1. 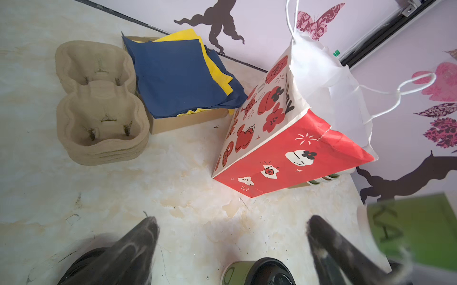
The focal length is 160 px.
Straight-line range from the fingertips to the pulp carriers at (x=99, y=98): 28.0 cm.
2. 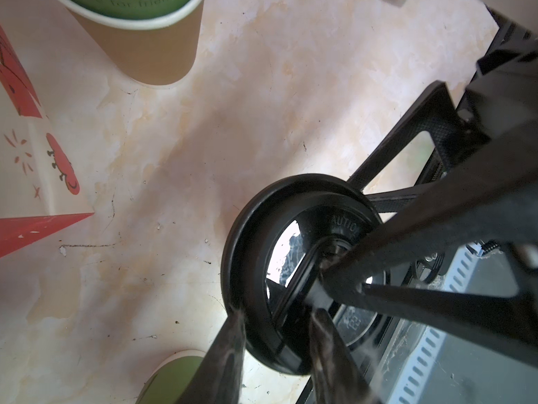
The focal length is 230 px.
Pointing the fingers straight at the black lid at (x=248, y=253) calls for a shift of 1.0 cm to the left and 2.3 cm up.
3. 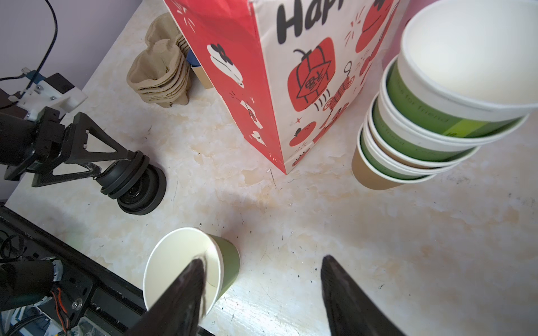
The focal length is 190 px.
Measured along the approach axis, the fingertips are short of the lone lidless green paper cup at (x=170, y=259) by 8.3 cm.
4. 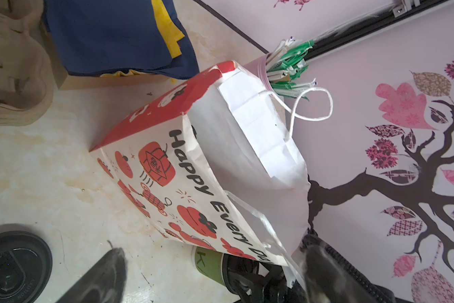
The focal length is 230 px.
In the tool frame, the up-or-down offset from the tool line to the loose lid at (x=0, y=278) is 16.3 cm down.
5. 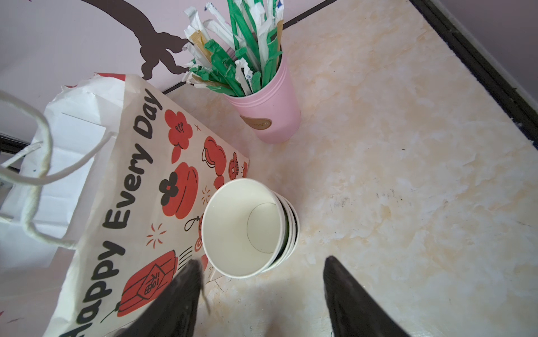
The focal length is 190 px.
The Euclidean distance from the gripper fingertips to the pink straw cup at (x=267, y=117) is 23.3 cm.
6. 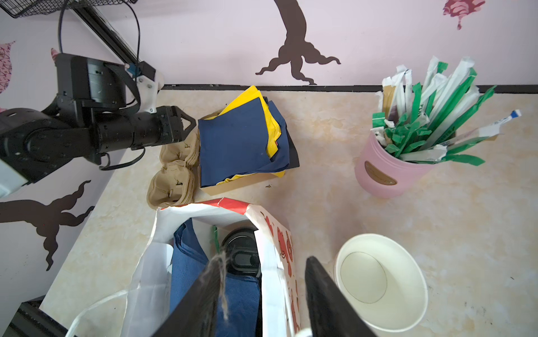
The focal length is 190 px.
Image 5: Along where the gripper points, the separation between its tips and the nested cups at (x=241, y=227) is 13.1 cm.
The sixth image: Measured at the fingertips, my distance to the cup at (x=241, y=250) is 20.5 cm.
